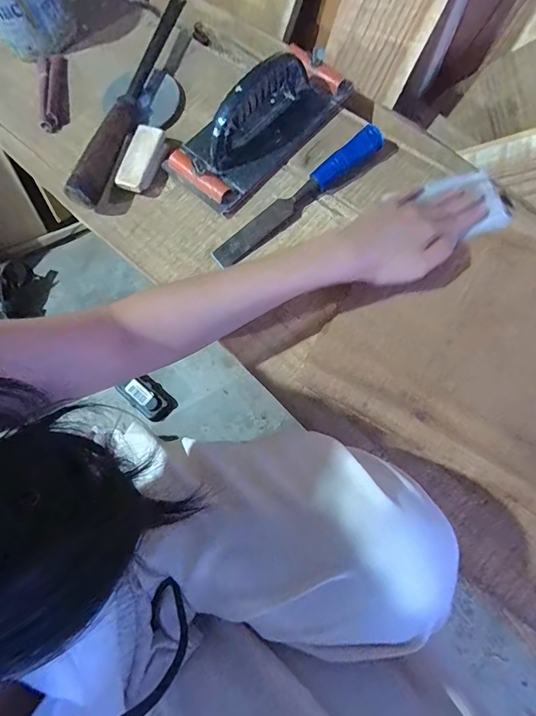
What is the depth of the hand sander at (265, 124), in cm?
43.2
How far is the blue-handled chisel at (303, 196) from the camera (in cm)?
42.2
